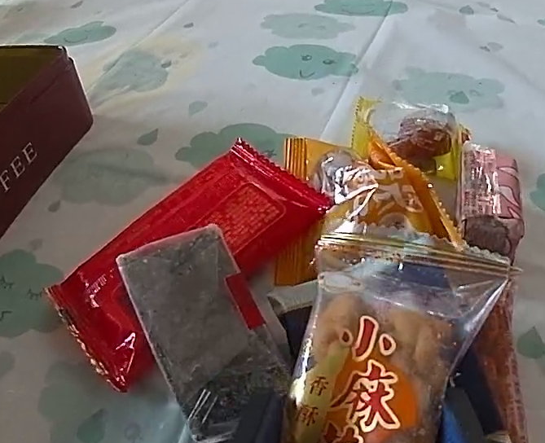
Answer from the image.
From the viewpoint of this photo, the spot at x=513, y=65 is 293 mm away.
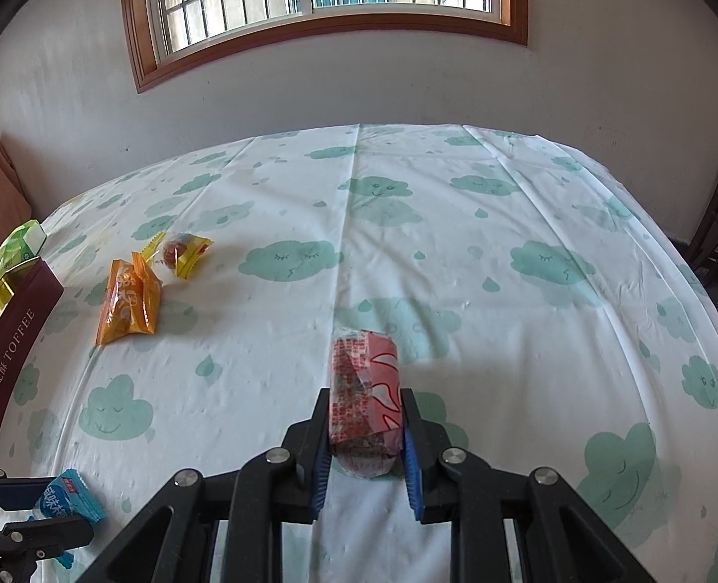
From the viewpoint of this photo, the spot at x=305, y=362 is 146 mm away.
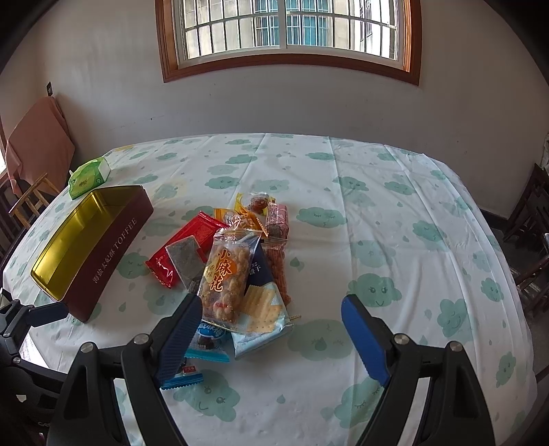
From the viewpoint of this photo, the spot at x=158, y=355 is 63 mm away.
